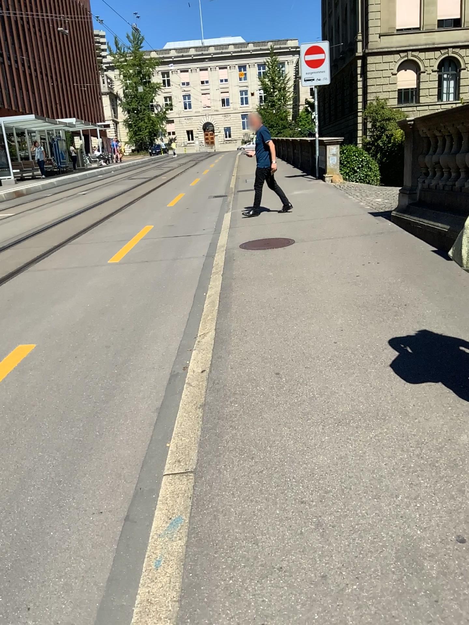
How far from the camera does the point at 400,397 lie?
2711mm

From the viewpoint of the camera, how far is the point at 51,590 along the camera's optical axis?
187cm

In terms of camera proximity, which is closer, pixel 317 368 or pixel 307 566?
pixel 307 566

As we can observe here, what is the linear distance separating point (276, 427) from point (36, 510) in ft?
3.77

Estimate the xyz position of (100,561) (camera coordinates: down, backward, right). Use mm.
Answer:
(949, -1972, -512)

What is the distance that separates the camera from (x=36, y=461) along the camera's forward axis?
8.73 feet

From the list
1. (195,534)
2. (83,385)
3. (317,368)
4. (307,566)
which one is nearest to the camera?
(307,566)

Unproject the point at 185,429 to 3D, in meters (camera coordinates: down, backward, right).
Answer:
(0.61, -2.66, -0.25)

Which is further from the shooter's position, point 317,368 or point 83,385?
point 83,385

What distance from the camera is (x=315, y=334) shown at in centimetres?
366

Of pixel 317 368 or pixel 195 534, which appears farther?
pixel 317 368

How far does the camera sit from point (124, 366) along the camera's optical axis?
3729mm

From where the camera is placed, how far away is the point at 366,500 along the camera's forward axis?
2006mm

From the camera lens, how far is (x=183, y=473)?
7.62 ft

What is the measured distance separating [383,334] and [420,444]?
1361mm

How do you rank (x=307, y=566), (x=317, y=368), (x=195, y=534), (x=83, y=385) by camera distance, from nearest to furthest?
(x=307, y=566)
(x=195, y=534)
(x=317, y=368)
(x=83, y=385)

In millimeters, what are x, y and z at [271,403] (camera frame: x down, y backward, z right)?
(496, -2805, 192)

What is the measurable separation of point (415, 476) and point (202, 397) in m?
1.26

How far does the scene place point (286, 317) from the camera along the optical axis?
13.2ft

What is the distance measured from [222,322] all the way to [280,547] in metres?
2.36

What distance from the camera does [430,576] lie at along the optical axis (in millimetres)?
1651

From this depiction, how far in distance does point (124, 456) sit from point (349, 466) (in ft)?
3.67

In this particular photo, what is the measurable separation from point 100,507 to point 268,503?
0.76 metres
